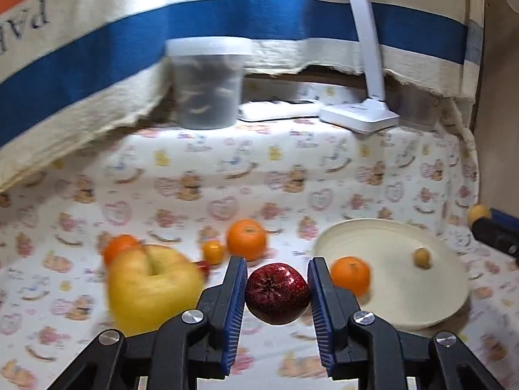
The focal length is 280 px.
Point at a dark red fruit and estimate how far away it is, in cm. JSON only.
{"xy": [276, 293], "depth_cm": 10.4}
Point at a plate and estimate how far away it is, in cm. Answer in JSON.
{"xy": [434, 298], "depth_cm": 26.1}
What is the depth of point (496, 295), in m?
0.269
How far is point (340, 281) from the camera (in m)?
0.258
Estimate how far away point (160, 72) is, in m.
0.280
